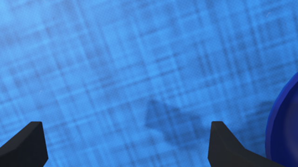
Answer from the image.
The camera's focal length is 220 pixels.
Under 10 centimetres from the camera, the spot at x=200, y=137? no
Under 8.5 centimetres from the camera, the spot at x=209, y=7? no
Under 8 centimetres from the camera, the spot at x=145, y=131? no
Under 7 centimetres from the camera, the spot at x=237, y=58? no
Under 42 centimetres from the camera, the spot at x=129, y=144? yes
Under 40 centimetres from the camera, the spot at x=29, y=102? yes
